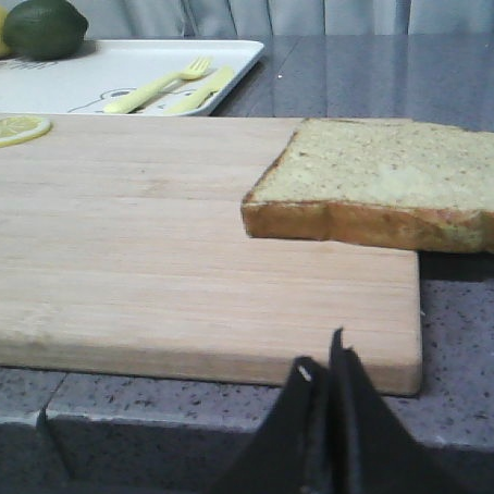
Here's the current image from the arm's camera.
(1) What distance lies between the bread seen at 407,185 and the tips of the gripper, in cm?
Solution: 15.5 cm
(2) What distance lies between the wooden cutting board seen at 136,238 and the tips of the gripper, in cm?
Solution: 16.5 cm
